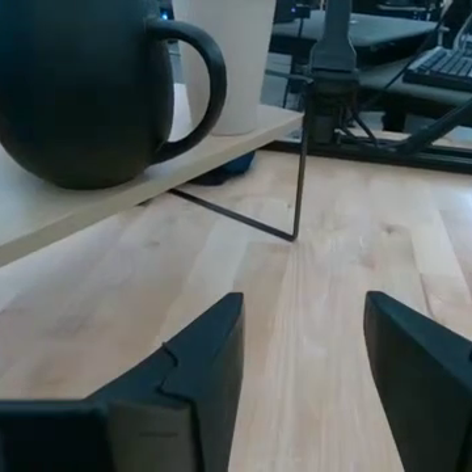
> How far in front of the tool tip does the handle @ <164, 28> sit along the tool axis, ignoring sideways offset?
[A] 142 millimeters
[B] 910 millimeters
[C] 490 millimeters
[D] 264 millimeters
A
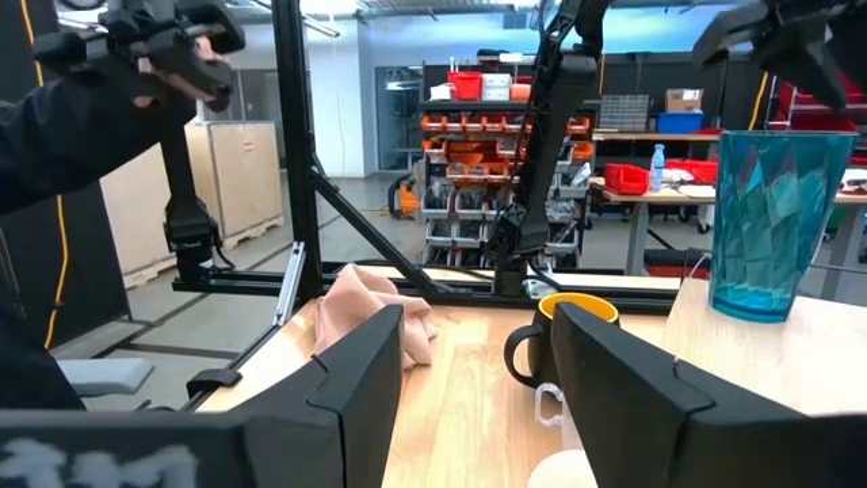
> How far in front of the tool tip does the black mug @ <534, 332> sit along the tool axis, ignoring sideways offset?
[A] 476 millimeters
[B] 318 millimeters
B
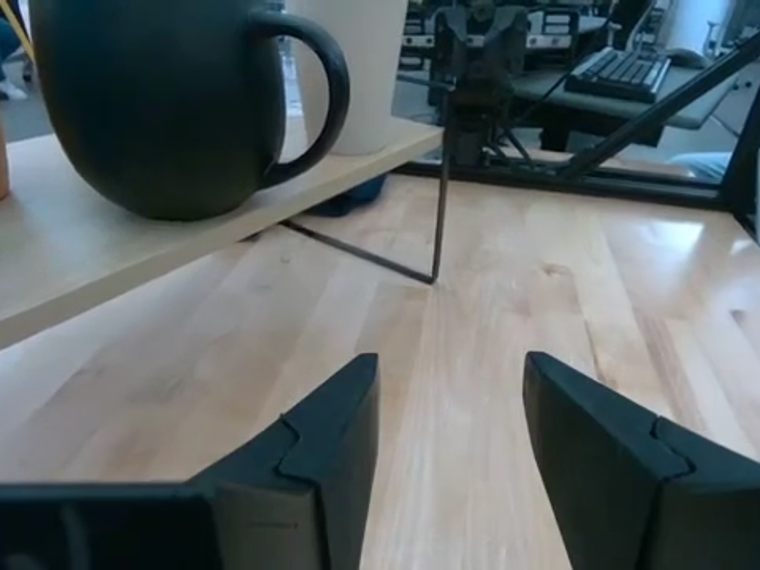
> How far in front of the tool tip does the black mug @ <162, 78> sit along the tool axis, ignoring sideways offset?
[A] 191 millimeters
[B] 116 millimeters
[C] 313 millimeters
B
